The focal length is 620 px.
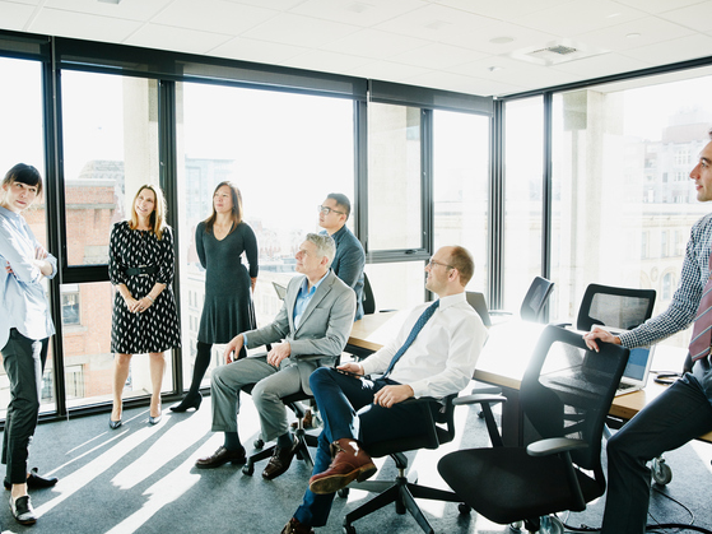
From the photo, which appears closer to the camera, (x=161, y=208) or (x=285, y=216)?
(x=161, y=208)

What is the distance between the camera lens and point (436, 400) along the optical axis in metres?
2.71

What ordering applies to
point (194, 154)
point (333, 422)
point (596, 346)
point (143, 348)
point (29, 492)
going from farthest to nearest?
point (194, 154), point (143, 348), point (29, 492), point (333, 422), point (596, 346)

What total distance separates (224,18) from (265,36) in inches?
18.9

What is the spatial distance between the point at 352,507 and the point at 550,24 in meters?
3.28

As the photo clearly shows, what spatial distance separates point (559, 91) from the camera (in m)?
6.30

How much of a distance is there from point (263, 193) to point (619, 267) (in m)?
3.50

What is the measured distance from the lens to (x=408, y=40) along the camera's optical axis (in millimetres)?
4442

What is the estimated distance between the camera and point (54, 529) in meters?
2.88

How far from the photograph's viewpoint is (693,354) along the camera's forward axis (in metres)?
2.34

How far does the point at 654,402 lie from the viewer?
239 centimetres

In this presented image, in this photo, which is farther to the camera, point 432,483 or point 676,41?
point 676,41

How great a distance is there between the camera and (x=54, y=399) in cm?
450

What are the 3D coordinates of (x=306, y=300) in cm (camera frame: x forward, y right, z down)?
(349, -28, 19)

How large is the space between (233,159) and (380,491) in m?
3.15

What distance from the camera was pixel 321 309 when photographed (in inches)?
132

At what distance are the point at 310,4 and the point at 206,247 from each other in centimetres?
175

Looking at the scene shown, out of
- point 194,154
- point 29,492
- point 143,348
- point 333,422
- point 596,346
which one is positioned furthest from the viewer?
point 194,154

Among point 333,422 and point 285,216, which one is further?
point 285,216

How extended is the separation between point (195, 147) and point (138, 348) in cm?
174

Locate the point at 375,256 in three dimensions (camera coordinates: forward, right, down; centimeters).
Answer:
(611, 19, -10)

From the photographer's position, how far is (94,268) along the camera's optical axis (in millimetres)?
4522

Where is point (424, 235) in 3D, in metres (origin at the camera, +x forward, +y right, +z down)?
(6.56, 0.73, -0.34)
